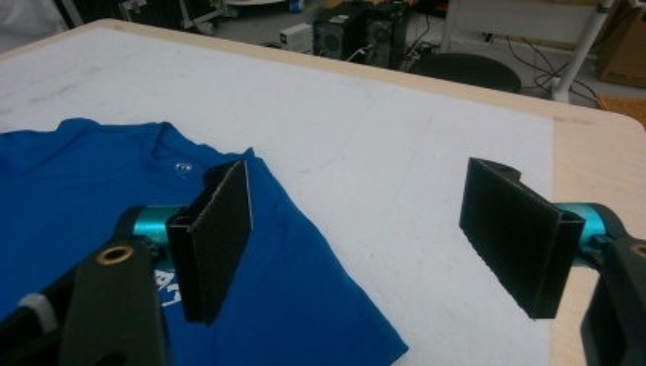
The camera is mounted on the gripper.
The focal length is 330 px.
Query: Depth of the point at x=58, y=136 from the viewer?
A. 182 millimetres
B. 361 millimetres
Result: B.
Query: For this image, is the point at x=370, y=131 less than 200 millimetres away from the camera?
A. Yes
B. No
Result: B.
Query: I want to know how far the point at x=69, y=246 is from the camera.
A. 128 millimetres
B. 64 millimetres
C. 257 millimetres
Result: C.
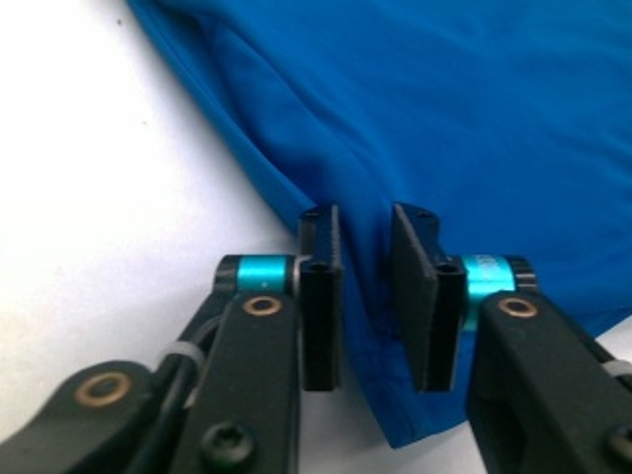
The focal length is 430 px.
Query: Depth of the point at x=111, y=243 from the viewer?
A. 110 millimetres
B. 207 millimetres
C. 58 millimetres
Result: A.
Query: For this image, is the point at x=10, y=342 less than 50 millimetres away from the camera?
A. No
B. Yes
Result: A.
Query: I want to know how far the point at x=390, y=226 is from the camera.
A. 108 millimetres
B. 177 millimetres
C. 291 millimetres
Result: A.
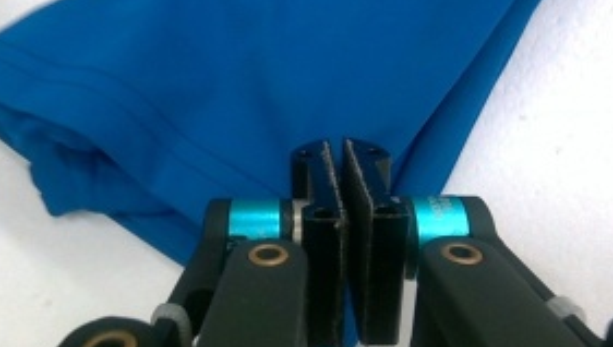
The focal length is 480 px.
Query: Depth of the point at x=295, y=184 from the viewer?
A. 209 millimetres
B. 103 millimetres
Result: B.
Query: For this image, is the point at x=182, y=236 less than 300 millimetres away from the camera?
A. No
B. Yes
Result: B.
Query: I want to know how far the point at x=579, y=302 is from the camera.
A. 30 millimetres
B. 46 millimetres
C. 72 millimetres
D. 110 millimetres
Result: D.
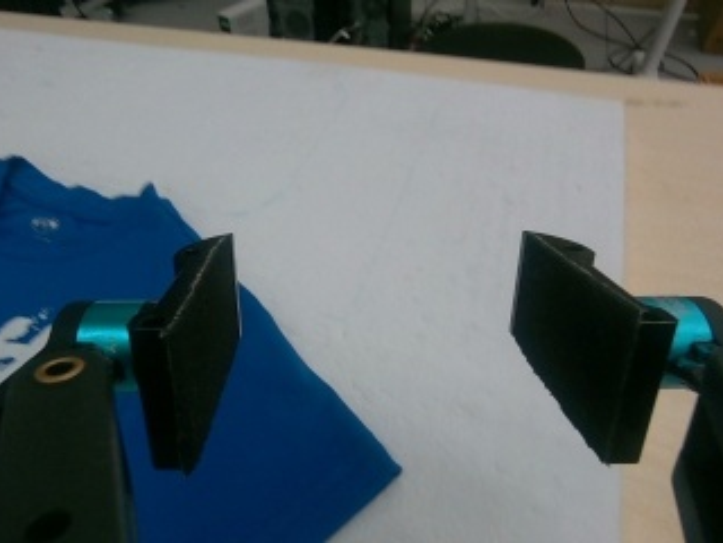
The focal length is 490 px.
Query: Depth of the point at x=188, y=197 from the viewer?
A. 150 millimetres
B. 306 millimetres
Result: B.
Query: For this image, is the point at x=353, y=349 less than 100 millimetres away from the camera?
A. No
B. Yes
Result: A.
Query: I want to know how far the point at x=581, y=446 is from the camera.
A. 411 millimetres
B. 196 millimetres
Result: B.
